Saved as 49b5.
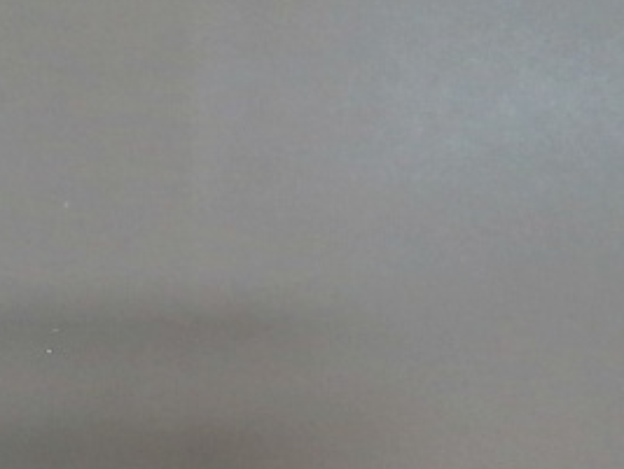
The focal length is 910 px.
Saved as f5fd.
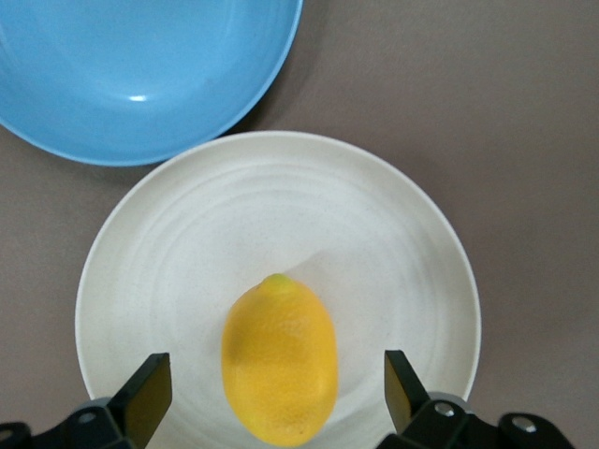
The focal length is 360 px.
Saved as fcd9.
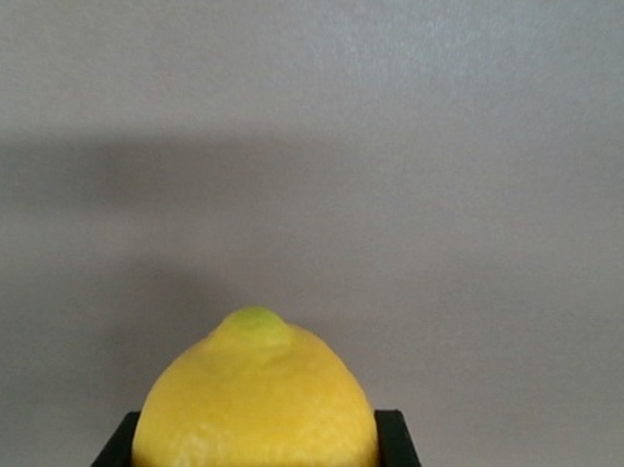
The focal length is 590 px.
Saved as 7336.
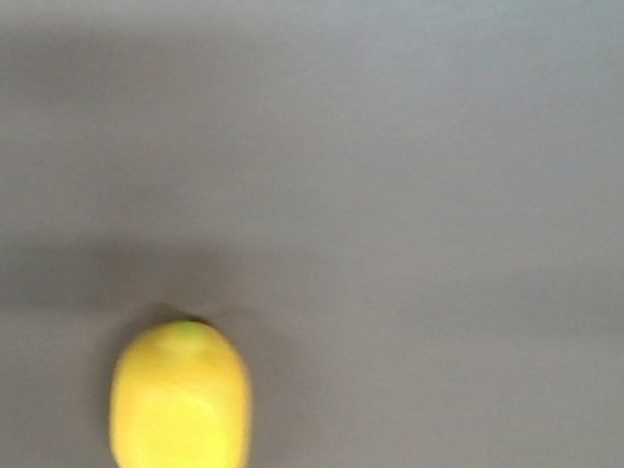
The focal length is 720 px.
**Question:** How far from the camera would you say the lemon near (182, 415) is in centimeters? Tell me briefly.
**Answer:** Maybe 28.5 centimeters.

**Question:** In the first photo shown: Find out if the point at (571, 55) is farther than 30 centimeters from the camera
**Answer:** yep

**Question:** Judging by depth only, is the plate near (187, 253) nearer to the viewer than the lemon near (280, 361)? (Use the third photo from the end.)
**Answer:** nope

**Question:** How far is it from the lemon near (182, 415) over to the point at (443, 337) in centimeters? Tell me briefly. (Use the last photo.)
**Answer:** Somewhere around 13.1 centimeters.

